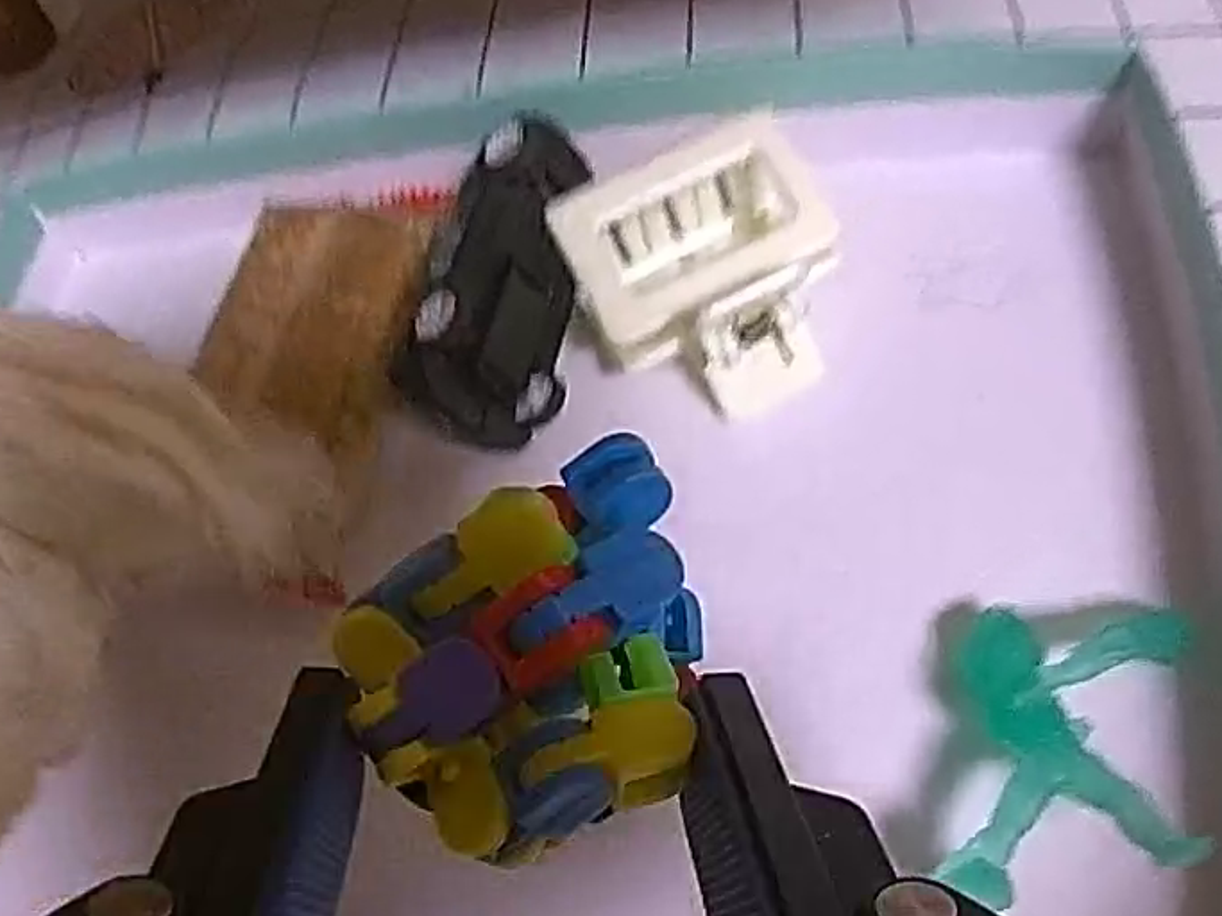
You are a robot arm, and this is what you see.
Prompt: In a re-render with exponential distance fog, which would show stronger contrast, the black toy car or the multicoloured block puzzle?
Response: The multicoloured block puzzle.

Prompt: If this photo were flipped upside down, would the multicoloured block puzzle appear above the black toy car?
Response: Yes.

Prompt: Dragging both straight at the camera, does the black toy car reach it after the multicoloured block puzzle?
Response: Yes.

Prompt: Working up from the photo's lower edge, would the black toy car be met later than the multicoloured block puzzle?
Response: Yes.

